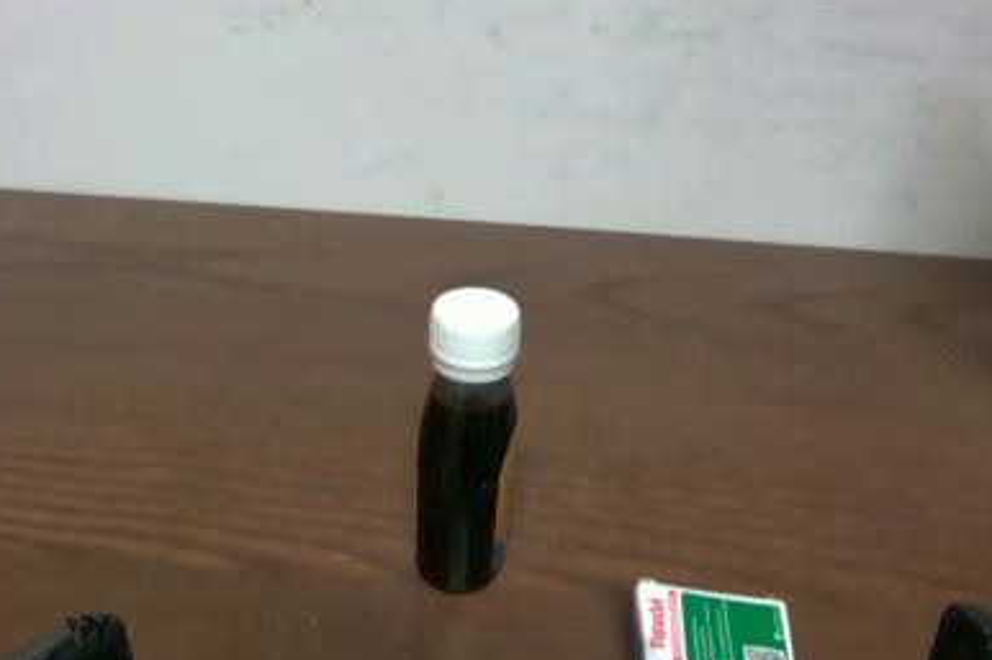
What width must the gripper clear to close on the small dark bottle, in cm? Round it. Answer in a sentence.

To fit around the small dark bottle, the fingers should spread 3 centimetres.

To grasp the white cap, what opening width is needed, in cm? Round it. Answer in a sentence.

The width across the white cap works out to 3 centimetres.

Distance from the small dark bottle at (x=469, y=419) to the white cap at (x=474, y=312), in cm? Round it. Answer in a sentence.

The straight-line distance between the white cap at (x=474, y=312) and the small dark bottle at (x=469, y=419) is 4 centimetres.

